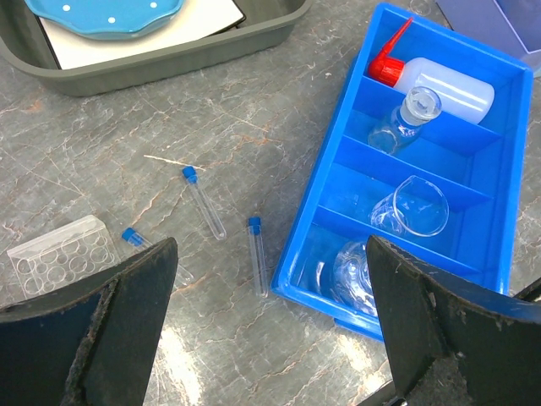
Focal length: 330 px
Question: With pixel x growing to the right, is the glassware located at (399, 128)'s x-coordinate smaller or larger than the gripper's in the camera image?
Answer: larger

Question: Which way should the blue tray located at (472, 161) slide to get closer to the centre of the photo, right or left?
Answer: left

